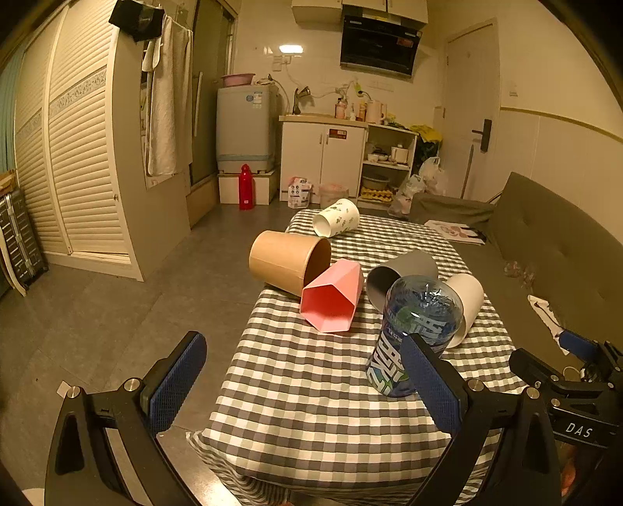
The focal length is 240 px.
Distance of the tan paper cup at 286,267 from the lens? about 11.3 in
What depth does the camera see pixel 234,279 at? about 45.8 in
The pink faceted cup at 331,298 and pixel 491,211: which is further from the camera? pixel 491,211
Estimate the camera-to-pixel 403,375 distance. about 7.1 in
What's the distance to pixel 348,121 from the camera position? about 67.6 in
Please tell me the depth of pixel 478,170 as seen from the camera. about 51.8 in
